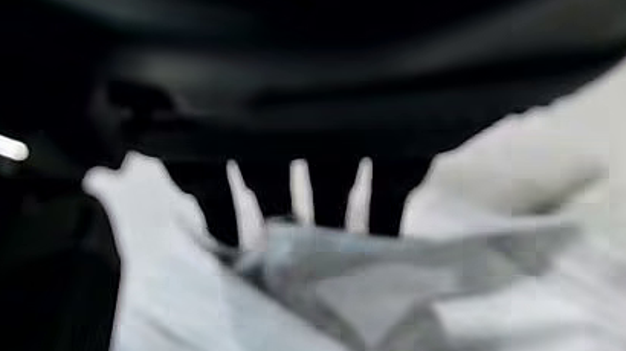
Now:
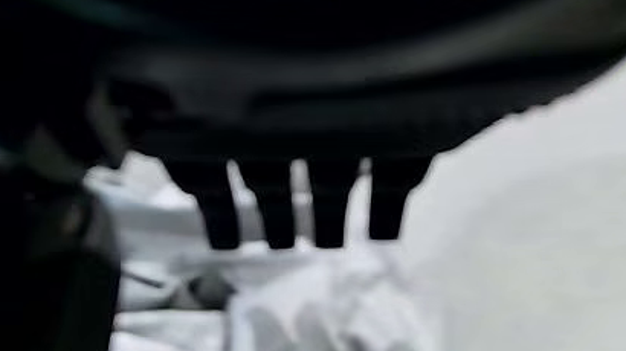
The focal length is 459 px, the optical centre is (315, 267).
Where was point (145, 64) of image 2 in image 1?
on the gripper
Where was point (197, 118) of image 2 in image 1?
on the gripper
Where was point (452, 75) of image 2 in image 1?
on the gripper
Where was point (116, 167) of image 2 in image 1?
on the gripper
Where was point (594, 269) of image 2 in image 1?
out of view
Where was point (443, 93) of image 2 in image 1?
on the gripper
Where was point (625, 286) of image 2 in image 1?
out of view
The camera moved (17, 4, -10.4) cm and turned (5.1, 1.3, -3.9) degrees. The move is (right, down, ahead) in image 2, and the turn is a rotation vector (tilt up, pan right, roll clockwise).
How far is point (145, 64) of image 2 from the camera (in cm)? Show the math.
Match in image 1: it moves with the camera, so can't triangulate
Depth: about 5.2 cm
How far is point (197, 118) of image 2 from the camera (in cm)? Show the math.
Match in image 1: it moves with the camera, so can't triangulate
Depth: about 6.5 cm
